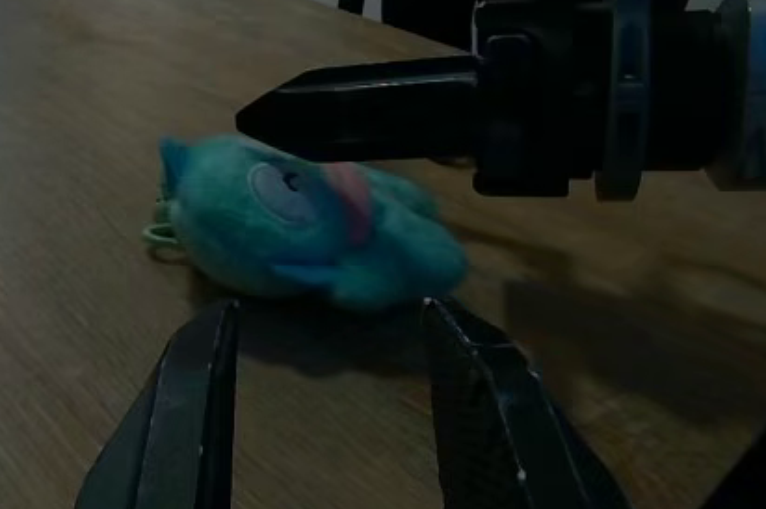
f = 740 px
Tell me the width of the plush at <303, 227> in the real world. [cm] ~4.5cm.
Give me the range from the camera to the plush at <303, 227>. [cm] ~22.9cm.
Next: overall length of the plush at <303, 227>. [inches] ~4.1in.
